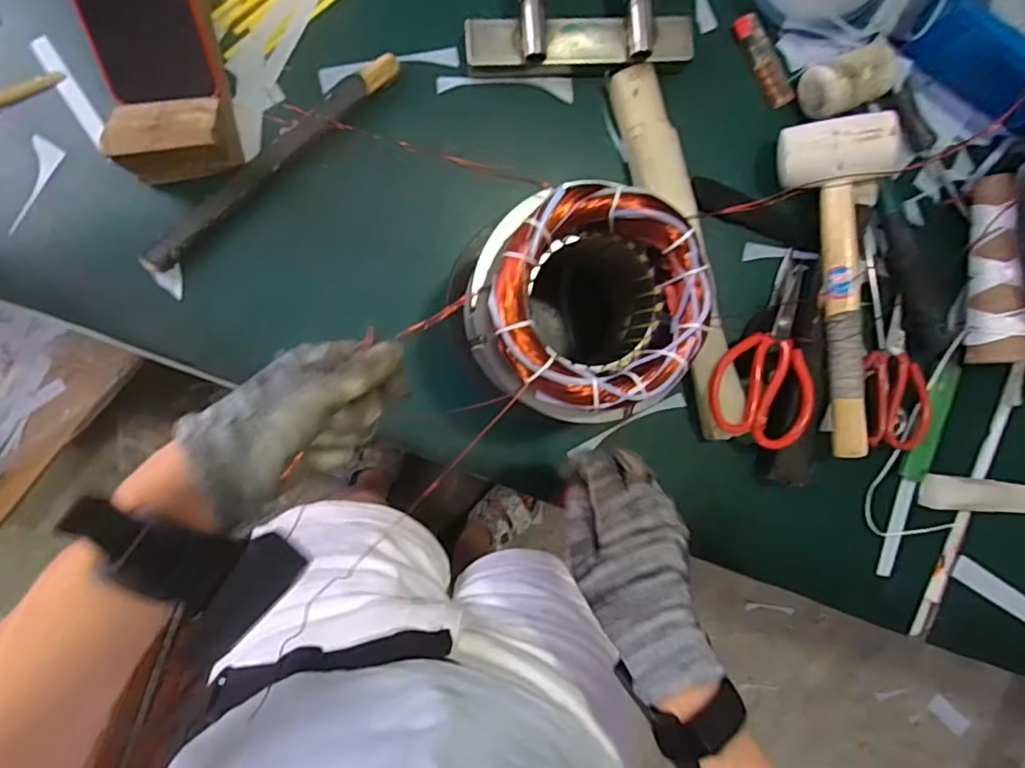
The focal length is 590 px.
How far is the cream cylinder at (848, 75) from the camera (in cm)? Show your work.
Edge pixels: (797, 102), (899, 60)
Real size ~ 10.0 cm
Apparent size = sqrt((899 - 797)**2 + (102 - 60)**2) = 110 px
Depth = focal length * real size / apparent size = 590 * 10.0 / 110 = 53.6 cm
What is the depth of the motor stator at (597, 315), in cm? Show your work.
Edge pixels: (448, 297), (714, 297)
Real size ~ 20.2 cm
Apparent size = 714 - 448 = 266 px
Depth = focal length * real size / apparent size = 590 * 20.2 / 266 = 44.8 cm
